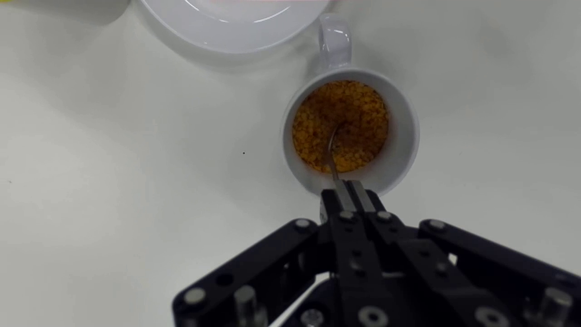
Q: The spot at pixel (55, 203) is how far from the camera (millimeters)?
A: About 332 millimeters
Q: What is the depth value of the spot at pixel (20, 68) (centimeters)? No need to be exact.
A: About 29 centimeters
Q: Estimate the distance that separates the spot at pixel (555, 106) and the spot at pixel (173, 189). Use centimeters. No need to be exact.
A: About 37 centimeters
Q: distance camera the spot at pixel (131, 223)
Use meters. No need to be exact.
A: About 0.33 meters
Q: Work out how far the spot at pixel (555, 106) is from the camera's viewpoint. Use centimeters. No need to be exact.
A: About 28 centimeters
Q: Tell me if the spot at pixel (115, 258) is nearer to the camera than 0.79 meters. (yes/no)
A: Yes
